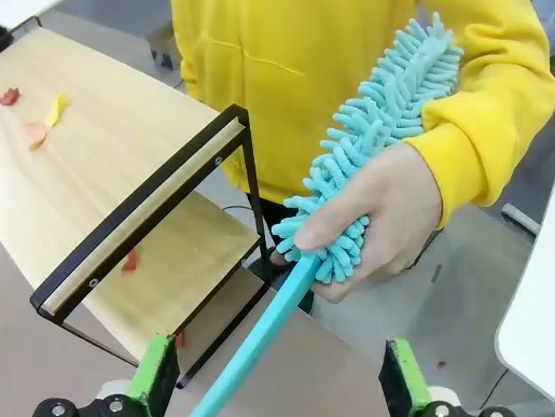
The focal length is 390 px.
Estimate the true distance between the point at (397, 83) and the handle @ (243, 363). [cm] 23.2 cm
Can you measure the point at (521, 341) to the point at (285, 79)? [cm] 55.8 cm
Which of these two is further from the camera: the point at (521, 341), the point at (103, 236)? the point at (521, 341)
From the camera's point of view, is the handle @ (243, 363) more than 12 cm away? yes
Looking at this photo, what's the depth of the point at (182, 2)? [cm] 50.7 cm
